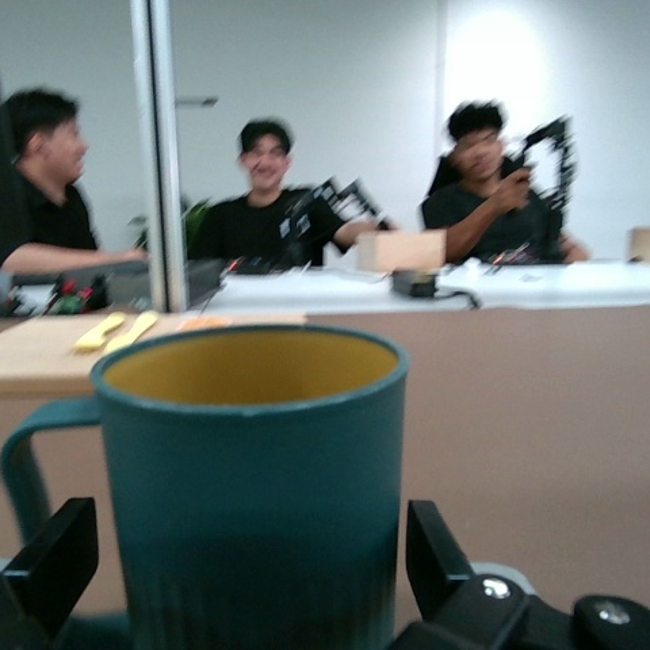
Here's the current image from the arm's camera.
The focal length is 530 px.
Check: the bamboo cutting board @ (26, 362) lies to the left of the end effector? yep
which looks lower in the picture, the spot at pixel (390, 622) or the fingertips the spot at pixel (390, 622)
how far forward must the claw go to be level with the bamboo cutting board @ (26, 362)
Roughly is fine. approx. 0.28m
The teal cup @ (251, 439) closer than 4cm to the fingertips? nope
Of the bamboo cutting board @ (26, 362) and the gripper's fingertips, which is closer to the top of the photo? the bamboo cutting board @ (26, 362)
